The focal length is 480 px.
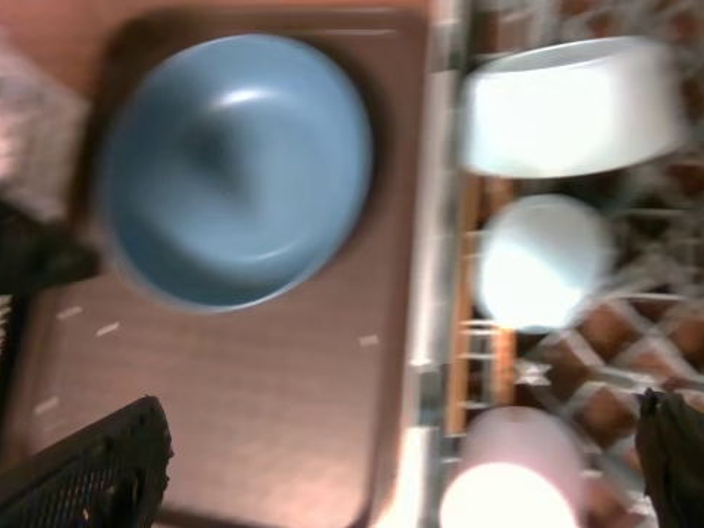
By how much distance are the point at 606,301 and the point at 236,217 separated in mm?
276

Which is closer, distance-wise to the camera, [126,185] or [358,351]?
[358,351]

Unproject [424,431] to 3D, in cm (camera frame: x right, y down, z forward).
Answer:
(3.5, 8.1, 22.8)

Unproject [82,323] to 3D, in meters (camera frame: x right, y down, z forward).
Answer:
(-0.218, 0.048, 0.405)

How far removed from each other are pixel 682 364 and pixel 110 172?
0.413m

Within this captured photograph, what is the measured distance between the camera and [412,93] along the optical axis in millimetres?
363

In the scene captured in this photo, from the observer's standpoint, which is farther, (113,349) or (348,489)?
(113,349)

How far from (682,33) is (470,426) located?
30.5 cm

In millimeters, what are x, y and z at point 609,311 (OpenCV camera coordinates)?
(166, 31, 294)

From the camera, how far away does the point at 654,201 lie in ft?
0.960

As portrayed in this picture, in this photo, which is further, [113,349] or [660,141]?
[113,349]

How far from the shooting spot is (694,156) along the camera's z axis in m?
0.292

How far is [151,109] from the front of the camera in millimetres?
377

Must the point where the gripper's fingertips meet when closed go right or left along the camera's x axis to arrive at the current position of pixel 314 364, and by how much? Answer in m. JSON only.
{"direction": "left", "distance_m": 0.034}

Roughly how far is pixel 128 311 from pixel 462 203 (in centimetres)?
28.1

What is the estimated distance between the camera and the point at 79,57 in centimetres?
45.7

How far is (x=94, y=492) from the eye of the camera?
8.1 centimetres

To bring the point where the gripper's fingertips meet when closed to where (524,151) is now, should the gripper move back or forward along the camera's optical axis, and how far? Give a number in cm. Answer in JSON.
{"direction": "forward", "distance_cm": 13.5}

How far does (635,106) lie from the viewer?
21.0 centimetres

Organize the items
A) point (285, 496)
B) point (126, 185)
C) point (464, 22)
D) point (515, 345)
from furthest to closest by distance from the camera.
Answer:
point (126, 185) → point (285, 496) → point (515, 345) → point (464, 22)

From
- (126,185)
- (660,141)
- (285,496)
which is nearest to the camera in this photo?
(660,141)

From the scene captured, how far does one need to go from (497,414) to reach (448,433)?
0.036 metres

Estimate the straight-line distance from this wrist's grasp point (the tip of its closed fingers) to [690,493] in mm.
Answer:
52

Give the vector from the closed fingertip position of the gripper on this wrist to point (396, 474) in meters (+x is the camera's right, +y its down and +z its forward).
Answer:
(0.022, 0.105, 0.220)

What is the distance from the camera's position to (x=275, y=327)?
0.361 metres

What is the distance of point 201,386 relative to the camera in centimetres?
36.8

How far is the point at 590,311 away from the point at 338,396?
18.1 cm
